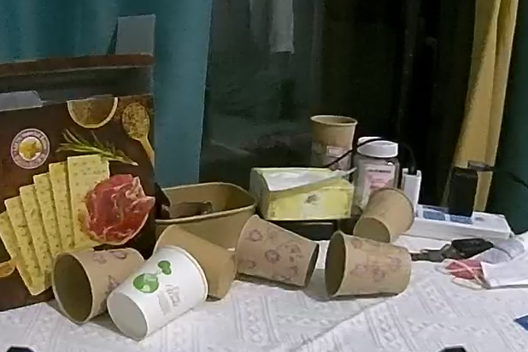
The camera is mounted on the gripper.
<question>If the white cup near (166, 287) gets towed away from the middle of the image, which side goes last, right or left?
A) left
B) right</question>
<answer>B) right</answer>
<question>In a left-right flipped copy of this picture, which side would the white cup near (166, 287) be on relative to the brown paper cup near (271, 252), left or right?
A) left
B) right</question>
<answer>B) right</answer>
